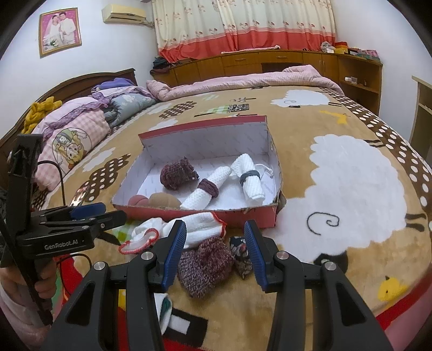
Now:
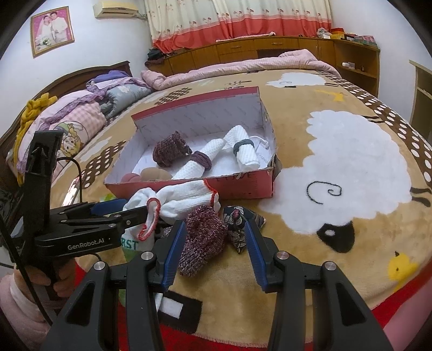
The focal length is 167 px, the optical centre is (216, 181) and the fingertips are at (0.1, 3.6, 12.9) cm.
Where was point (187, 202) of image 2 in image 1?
[198, 234]
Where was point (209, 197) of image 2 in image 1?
[220, 231]
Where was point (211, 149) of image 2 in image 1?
[218, 177]
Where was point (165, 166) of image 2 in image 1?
[172, 189]
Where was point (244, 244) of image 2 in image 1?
[248, 271]
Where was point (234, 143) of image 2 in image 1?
[241, 173]
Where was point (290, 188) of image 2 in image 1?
[291, 219]
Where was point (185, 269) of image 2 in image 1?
[194, 293]
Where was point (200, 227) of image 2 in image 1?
[210, 257]
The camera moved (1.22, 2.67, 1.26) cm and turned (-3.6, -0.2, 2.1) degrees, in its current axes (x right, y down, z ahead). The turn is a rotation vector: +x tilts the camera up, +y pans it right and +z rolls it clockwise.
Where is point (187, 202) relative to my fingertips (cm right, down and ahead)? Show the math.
In image 1: (198, 234)
Lens distortion: too large to triangulate
Depth by eye ≈ 18.0 cm
Right of the camera = (x − centre x) × depth ÷ focal length = (187 − 216) × 18.0 ÷ 167 = -3.1 cm
Down from the camera = (y − centre y) × depth ÷ focal length = (202 − 181) × 18.0 ÷ 167 = 2.3 cm
Offset = (right, down, depth) − fingertips = (-3.1, 2.3, 18.0) − (0.1, 3.6, 12.9) = (-3.2, -1.3, 5.1) cm
Is that point where the fingertips would close? no
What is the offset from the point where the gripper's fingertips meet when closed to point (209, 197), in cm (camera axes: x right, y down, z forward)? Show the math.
In image 1: (220, 231)
Lens distortion: small
Corrected for the turn = (220, 231) rotated by (3.6, 0.2, -2.1) degrees = (222, 220)
Disparity in y = 220 − 197 = 23 px
Pixels from centre = 220 − 181 = 39 px
Depth = (focal length × move down − pixels from centre × move ahead) ÷ disparity = (167 × 2.67 − 39 × 1.26) ÷ 23 = (445.89 − 49.14) ÷ 23 = 396.75 ÷ 23 = 17.2 cm
Right of the camera = (x − centre x) × depth ÷ focal length = (209 − 216) × 17.2 ÷ 167 = -0.7 cm
Down from the camera = (y − centre y) × depth ÷ focal length = (197 − 181) × 17.2 ÷ 167 = 1.6 cm
Offset = (right, down, depth) − fingertips = (-0.7, 1.6, 17.2) − (0.1, 3.6, 12.9) = (-0.8, -2.0, 4.3) cm
Is that point where the fingertips would close? no
